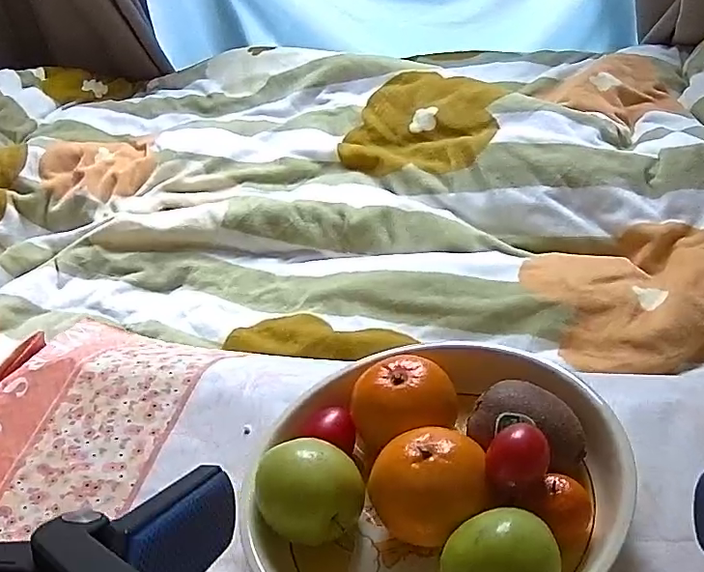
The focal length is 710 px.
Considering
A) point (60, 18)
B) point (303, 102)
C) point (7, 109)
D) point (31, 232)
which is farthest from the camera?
point (60, 18)

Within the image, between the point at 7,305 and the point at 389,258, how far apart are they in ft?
1.90

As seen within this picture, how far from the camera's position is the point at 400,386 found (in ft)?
1.24

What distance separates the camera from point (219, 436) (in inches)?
17.59

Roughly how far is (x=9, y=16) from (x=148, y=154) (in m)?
0.80

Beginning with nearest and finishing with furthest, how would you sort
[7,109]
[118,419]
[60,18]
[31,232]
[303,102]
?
[118,419] < [31,232] < [303,102] < [7,109] < [60,18]

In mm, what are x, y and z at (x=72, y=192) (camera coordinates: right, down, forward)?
(-468, -154, 1133)

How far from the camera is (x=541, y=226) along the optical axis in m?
0.83

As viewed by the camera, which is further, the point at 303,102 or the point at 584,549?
the point at 303,102

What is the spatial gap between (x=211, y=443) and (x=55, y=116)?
45.39 inches

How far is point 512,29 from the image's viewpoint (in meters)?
1.46

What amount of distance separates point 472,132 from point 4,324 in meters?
0.72

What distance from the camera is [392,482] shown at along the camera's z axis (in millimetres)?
329

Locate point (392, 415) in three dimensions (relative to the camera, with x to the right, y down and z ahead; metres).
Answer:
(0.021, 0.068, 0.373)

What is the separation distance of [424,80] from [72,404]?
0.80 meters

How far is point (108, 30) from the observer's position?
61.89 inches

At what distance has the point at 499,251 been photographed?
83.1 cm

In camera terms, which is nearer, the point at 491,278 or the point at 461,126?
the point at 491,278

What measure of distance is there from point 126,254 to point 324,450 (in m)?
0.74

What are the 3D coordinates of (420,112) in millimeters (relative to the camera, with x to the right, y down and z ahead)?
(99, -259, 1051)

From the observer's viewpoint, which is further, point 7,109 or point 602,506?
point 7,109

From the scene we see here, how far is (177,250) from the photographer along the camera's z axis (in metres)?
0.99

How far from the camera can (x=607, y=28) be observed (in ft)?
4.58
